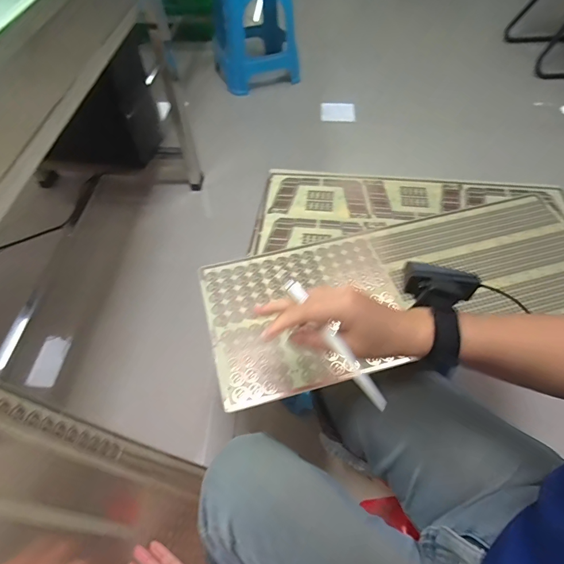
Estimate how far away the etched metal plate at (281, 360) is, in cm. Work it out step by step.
Edge pixels: (211, 343), (412, 301)
Physical size across the view: about 29.0 cm
Size in the image = sqrt((412 - 211)^2 + (343 - 301)^2) = 205 px
Focal length: about 380 px
Distance = focal length * physical size / size in the image = 380 * 29.0 / 205 = 53.8 cm
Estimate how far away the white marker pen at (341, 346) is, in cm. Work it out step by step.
Edge pixels: (287, 280), (384, 407)
Physical size across the view: about 14.5 cm
Size in the image = sqrt((384 - 287)^2 + (407 - 280)^2) = 160 px
Distance = focal length * physical size / size in the image = 380 * 14.5 / 160 = 34.4 cm
